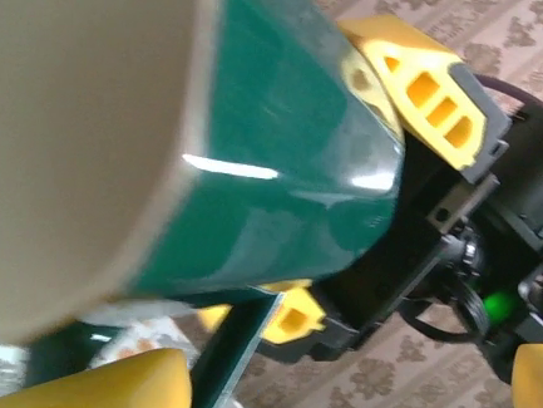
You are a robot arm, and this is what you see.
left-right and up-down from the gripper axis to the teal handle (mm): left 33, then down 17
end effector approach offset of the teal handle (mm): 13
